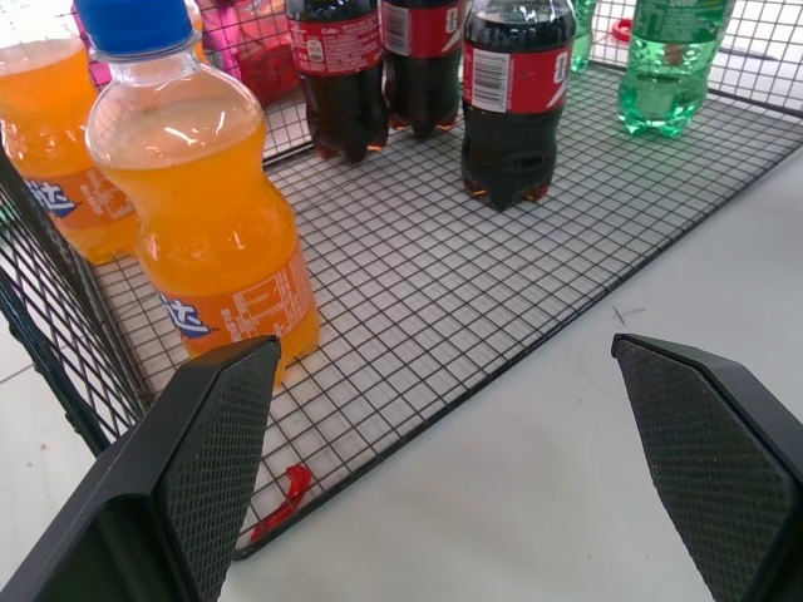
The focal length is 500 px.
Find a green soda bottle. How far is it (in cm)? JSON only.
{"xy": [679, 34], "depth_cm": 32.4}
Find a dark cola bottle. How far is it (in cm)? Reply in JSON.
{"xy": [333, 31], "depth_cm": 30.6}
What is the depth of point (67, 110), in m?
0.249
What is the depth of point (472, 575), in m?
0.171
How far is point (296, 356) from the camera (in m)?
0.243
